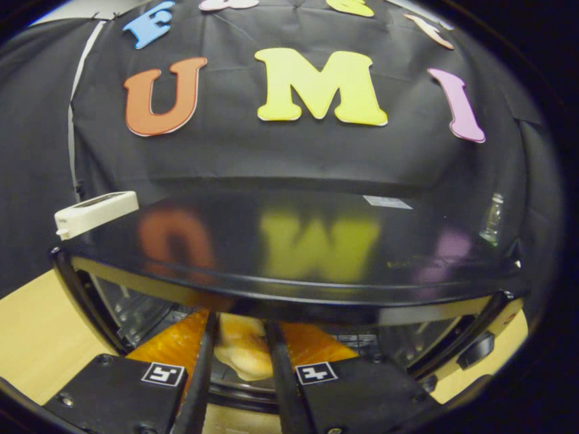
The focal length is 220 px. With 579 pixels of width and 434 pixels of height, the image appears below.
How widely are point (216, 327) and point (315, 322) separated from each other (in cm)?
6.7

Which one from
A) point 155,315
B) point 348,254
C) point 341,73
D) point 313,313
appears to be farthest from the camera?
point 341,73

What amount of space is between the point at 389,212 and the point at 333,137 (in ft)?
1.299

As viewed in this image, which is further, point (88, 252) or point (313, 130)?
point (313, 130)

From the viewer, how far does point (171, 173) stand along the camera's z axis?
52.5cm

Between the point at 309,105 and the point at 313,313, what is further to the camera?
the point at 309,105

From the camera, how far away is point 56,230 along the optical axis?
443 mm

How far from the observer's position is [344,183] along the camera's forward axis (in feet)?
1.847

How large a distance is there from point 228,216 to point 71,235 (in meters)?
0.386

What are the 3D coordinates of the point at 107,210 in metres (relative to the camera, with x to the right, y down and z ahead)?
(-0.384, -0.020, 0.353)

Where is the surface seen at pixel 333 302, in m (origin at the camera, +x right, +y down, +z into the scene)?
(0.020, 0.039, 0.083)

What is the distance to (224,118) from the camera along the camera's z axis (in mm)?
513

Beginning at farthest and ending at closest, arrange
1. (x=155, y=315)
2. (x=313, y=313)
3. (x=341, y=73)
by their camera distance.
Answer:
(x=341, y=73)
(x=155, y=315)
(x=313, y=313)

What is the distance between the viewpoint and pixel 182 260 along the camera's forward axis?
104 mm

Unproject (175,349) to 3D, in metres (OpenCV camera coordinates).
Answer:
(-0.054, 0.078, 0.082)

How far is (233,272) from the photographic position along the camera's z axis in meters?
0.098

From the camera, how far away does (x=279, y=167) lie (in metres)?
0.545

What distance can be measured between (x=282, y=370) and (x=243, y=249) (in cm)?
7.8

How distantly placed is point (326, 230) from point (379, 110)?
55.6 cm

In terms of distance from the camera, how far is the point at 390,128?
1.724ft

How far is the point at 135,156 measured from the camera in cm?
50.9

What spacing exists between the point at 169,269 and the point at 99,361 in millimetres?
66

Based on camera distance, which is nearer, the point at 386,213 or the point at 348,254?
the point at 348,254
